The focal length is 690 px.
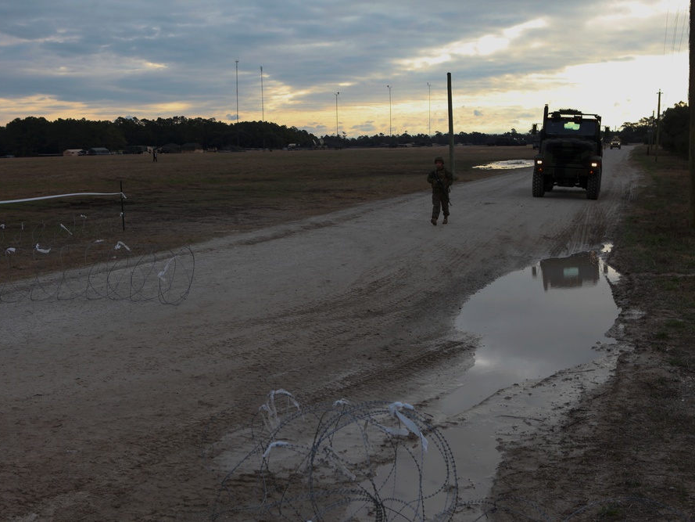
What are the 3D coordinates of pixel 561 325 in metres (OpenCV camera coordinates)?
(2.88, 0.86, 9.37)

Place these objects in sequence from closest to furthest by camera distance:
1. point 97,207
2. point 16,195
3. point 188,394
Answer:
point 188,394
point 97,207
point 16,195

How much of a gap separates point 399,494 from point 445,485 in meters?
0.34

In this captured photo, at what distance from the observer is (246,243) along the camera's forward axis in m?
15.2

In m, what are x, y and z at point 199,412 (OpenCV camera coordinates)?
(-1.27, 1.30, 5.93)

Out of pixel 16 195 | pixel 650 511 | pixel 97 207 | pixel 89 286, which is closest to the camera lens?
pixel 650 511

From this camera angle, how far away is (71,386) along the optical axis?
6482 millimetres

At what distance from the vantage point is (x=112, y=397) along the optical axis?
624cm

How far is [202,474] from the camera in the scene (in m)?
4.85

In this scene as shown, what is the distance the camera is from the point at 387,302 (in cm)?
1003

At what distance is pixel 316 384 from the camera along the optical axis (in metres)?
6.68

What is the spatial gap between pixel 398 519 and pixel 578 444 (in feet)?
5.81

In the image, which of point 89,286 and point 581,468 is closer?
point 581,468

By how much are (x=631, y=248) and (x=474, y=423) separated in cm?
1036

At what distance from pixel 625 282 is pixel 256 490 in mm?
8845

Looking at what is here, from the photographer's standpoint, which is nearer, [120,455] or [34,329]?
[120,455]

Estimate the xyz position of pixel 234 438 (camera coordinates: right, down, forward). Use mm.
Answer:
(-894, 1399, 5438)

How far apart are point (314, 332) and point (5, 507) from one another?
4508mm

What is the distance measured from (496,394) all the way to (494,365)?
3.14 ft

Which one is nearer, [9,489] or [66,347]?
[9,489]

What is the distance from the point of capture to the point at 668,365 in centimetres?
716

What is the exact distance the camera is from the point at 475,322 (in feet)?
30.7

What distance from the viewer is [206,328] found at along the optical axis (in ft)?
27.9
